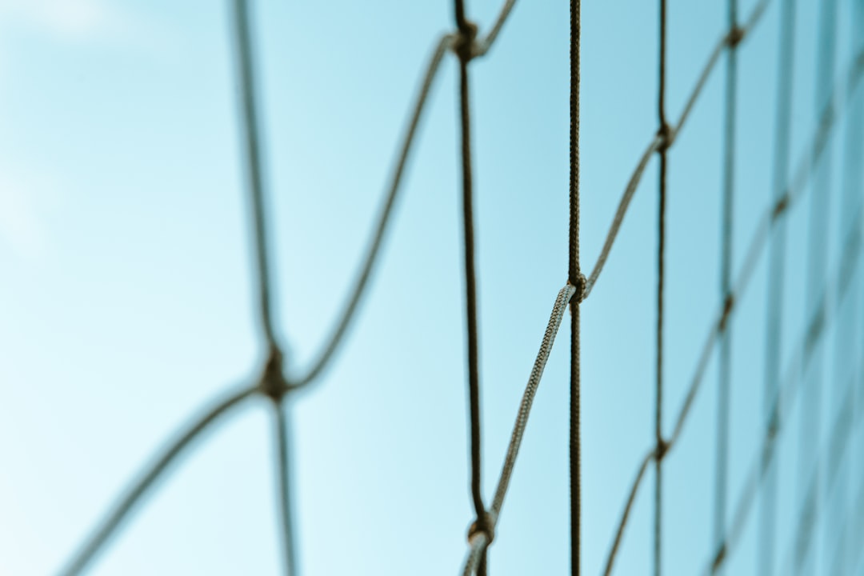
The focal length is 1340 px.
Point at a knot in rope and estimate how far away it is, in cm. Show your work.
Position in the image: (273, 377)
Opposite edges: (273, 401), (274, 346)
Span in pixels = √((274 − 273)² + (401 − 346)²) = 55 px
True span ≈ 1.1 cm
Depth = focal length × true span / span in pixels = 1340 × 1.1 / 55 = 26.8 cm
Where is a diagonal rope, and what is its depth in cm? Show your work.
Position in the image: (382, 218)
Opposite edges: (304, 384), (450, 34)
Span in pixels = √((450 − 304)² + (384 − 34)²) = 379 px
True span ≈ 8.9 cm
Depth = focal length × true span / span in pixels = 1340 × 8.9 / 379 = 31.5 cm
